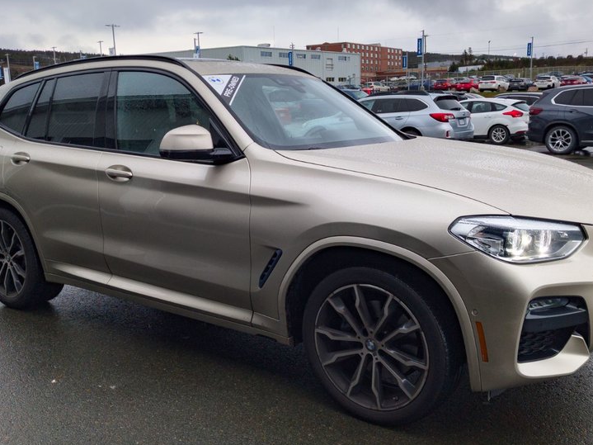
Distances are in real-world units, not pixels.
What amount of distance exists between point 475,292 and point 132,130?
236 cm

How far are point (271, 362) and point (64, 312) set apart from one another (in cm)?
188

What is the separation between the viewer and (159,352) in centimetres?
425

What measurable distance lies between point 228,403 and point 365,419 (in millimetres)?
737

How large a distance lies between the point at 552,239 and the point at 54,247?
10.4 feet

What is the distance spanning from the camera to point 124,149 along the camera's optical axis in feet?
13.7

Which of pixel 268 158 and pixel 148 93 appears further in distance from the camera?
pixel 148 93

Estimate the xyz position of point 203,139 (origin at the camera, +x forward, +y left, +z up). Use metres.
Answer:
(3.47, 0.47, 0.42)

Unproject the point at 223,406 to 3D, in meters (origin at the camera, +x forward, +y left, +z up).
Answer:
(3.50, 0.37, -0.95)

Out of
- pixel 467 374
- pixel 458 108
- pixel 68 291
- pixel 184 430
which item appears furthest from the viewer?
pixel 458 108

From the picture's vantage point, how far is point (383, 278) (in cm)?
305

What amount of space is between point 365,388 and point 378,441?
0.27m

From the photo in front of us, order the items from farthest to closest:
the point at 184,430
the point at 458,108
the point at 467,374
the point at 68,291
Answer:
the point at 458,108 > the point at 68,291 > the point at 467,374 > the point at 184,430

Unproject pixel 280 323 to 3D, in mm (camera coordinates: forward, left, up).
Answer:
(3474, 84, -513)

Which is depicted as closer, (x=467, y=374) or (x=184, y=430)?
(x=184, y=430)

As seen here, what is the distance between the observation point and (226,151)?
3592 mm

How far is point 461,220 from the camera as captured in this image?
2.87 metres

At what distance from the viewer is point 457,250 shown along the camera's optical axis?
2.84 meters

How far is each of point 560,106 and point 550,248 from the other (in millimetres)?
15426

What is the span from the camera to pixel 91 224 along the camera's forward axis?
4266 millimetres

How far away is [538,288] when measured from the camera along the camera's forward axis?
2769mm

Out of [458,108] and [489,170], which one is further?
[458,108]

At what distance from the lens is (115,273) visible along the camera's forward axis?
424 cm
